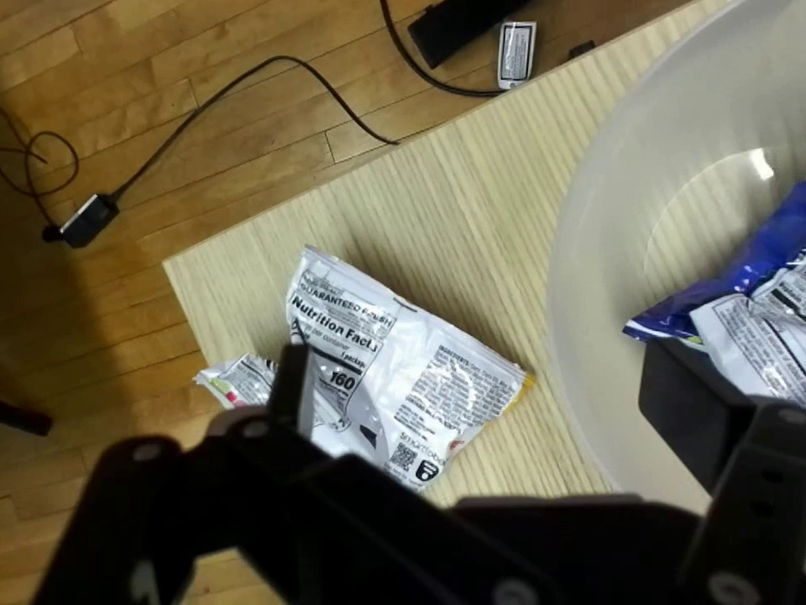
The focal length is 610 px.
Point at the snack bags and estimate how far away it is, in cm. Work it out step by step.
Position in the image: (445, 379)
Edge pixels: (289, 329), (472, 436)
Size in pixels = √((472 − 289)² + (436 − 329)²) = 212 px
Real size ≈ 9.8 cm
Distance = focal length × real size / size in pixels = 610 × 9.8 / 212 = 28.2 cm
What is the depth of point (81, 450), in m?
1.236
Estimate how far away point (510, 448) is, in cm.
29.9
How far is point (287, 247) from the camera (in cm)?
30.9
